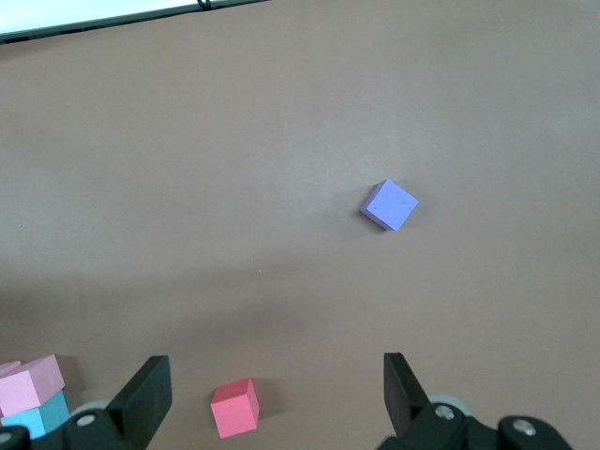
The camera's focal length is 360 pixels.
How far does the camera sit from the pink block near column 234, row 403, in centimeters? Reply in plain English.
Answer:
That's 57.3 centimeters.
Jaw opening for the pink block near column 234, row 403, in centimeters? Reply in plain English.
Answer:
I'd put it at 7.2 centimeters.
